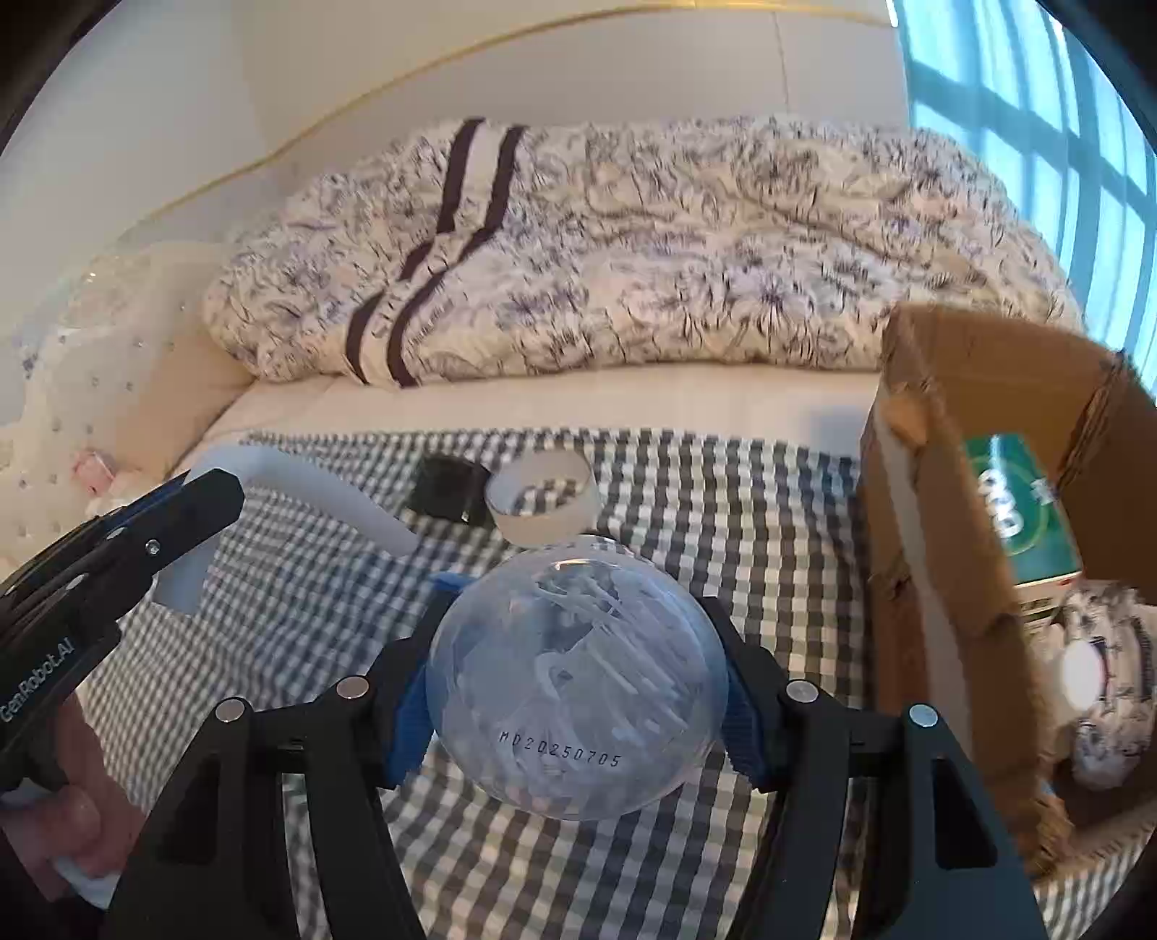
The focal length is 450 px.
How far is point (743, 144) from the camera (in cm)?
51.7
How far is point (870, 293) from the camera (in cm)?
34.7
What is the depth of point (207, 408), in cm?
68.2
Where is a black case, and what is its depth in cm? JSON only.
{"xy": [445, 489], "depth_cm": 34.5}
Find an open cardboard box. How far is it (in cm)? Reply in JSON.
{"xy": [933, 550], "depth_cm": 12.6}
